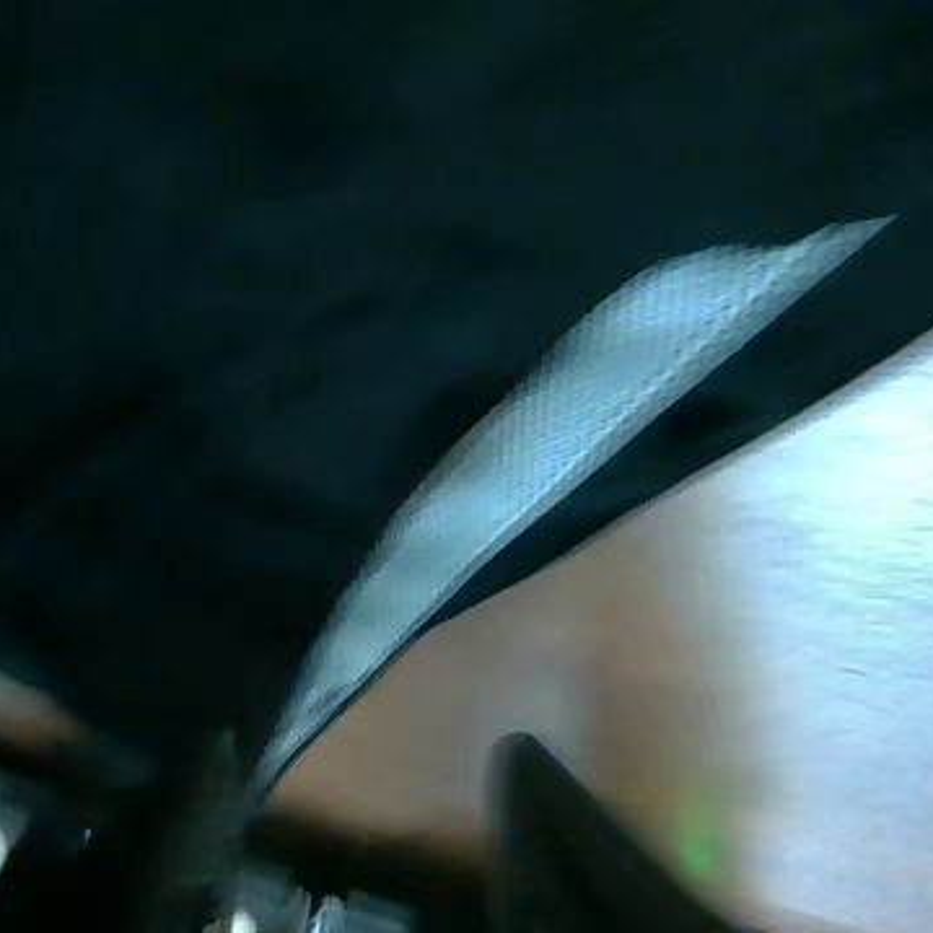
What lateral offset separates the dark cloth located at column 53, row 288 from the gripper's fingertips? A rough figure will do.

6 cm left

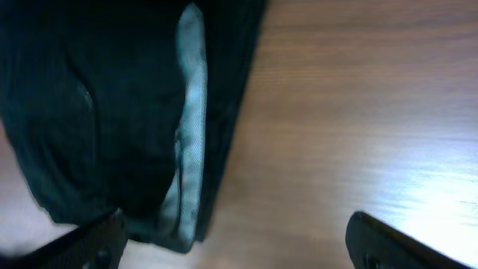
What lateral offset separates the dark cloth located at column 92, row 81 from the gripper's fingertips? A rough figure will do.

17 cm left

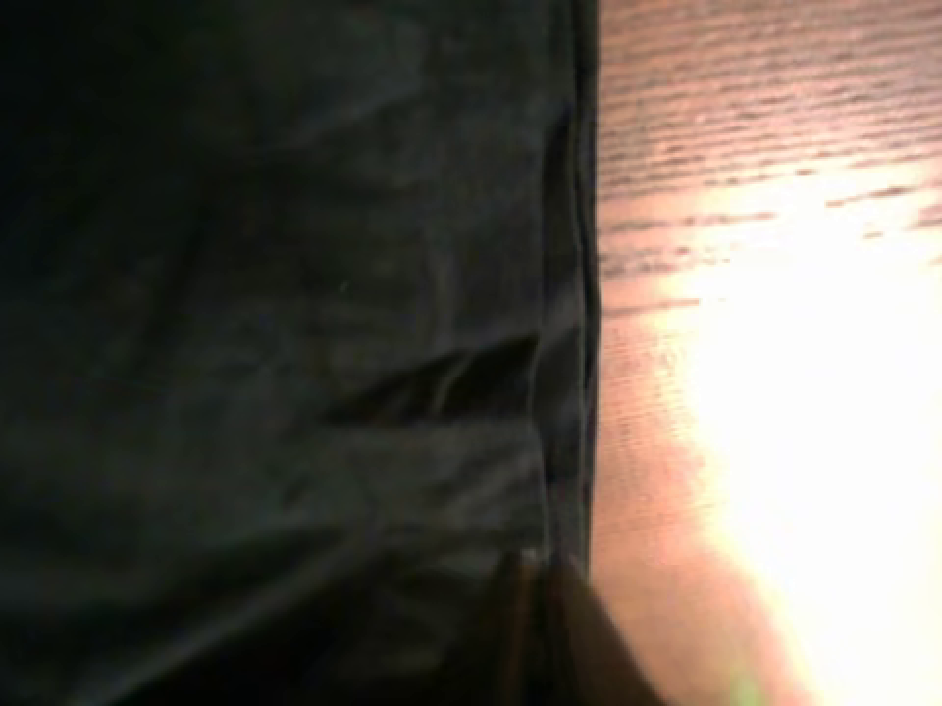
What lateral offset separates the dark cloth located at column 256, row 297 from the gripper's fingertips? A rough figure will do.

6 cm left

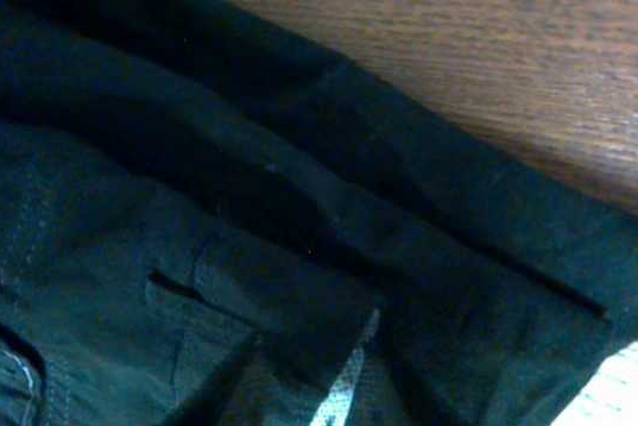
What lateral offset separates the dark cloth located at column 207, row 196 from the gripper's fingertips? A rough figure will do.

4 cm left

